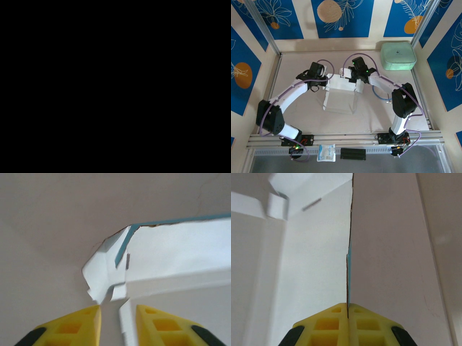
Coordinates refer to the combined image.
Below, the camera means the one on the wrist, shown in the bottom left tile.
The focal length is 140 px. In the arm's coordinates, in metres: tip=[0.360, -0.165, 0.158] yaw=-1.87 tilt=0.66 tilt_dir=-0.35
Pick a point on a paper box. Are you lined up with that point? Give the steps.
Paper box: pixel (173, 252)
Going straight down, the gripper lands at: (114, 298)
Error right in the image ~ 0.099 m
Error up in the image ~ 0.075 m
Image right, in the arm's axes = (cos(yaw), sin(yaw)) = (cos(-1.87), sin(-1.87)) = (-0.295, -0.956)
Image up, in the arm's axes = (-sin(yaw), cos(yaw)) = (0.956, -0.295)
Move = error right * image right + error up * image up = 0.099 * (-0.295, -0.956) + 0.075 * (0.956, -0.295) = (0.042, -0.117) m
New position = tip + move = (0.360, -0.165) + (0.042, -0.117) = (0.402, -0.282) m
Length of the move = sqrt(0.042**2 + (-0.117)**2) = 0.124 m
Lined up (within 0.02 m)? 0.124 >= 0.02, so no
